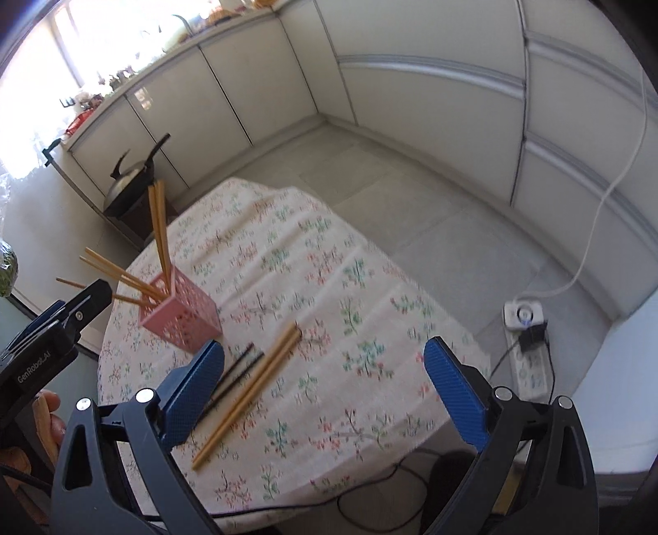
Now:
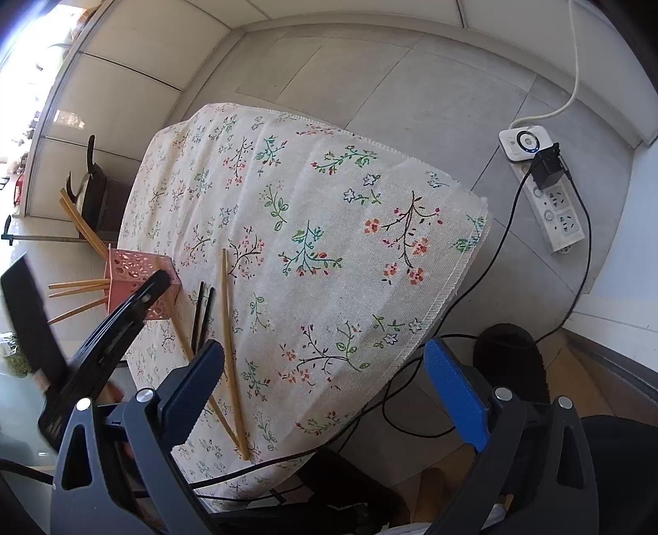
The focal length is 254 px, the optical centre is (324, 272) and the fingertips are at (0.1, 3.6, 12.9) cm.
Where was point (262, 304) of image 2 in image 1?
[314, 383]
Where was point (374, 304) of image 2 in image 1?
[408, 406]
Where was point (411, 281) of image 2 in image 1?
[436, 399]
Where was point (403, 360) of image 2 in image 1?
[414, 447]
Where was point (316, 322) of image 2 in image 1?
[360, 408]
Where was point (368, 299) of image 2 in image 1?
[405, 402]
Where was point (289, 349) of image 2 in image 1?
[327, 422]
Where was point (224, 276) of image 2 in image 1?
[279, 348]
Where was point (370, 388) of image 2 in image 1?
[384, 462]
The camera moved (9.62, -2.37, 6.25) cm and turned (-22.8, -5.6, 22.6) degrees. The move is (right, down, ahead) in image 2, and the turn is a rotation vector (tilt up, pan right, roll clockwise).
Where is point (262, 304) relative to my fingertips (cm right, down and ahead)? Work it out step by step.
Match in image 1: (314, 383)
Lens distortion: small
With the camera's turn undone = (314, 383) rotated by (22.8, 5.6, -22.6) degrees = (360, 269)
Disparity in x = 360 - 262 = 98 px
Pixels from centre = 360 - 324 = 36 px
Depth = (focal length * move right - pixels from centre * move ahead) / disparity = (254 * 9.62 - 36 * 6.25) / 98 = (2443.48 - 225) / 98 = 2218.48 / 98 = 22.6 cm
Right of the camera ~ -5.7 cm
Down from the camera ~ 2.9 cm
Offset = (right, down, depth) - fingertips = (-5.7, 2.9, 22.6) - (0.1, 3.6, 12.9) = (-5.8, -0.7, 9.7) cm
Between the fingers? no
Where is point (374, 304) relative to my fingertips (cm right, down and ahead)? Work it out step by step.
Match in image 1: (408, 406)
Lens distortion: too large to triangulate
Estimated depth ~ 16.4 cm
Right of the camera = (x - centre x) * depth / focal length = (374 - 324) * 16.4 / 254 = 3.2 cm
Down from the camera = (y - centre y) * depth / focal length = (304 - 272) * 16.4 / 254 = 2.1 cm
Offset = (right, down, depth) - fingertips = (3.2, 2.1, 16.4) - (0.1, 3.6, 12.9) = (3.1, -1.5, 3.5) cm
Between the fingers? no
